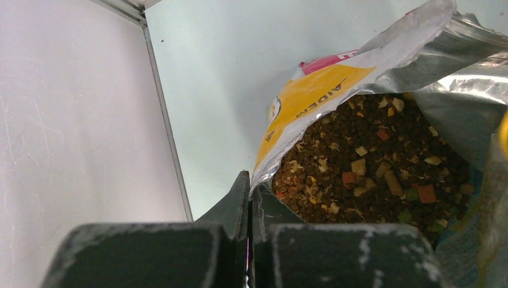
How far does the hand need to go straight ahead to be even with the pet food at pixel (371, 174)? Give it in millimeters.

About 79 millimeters along the axis.

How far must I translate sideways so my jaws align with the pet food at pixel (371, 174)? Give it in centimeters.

Maybe 13.5 centimeters right.

